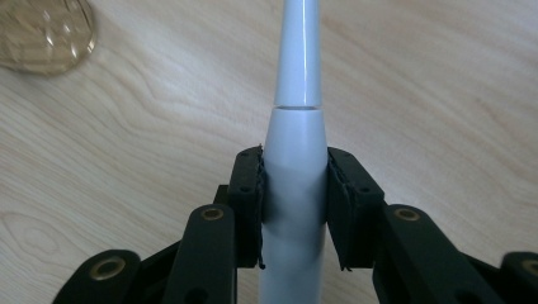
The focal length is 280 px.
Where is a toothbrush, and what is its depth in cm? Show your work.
Position in the image: (296, 142)
Edge pixels: (264, 151), (326, 152)
Size in the image = √((326 − 264)² + (152 − 151)²) = 62 px
Actual size ≈ 2.0 cm
Depth = focal length × actual size / size in the image = 280 × 2.0 / 62 = 9.0 cm
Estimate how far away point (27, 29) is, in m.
0.150
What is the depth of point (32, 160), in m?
0.185
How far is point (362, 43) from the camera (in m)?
0.189
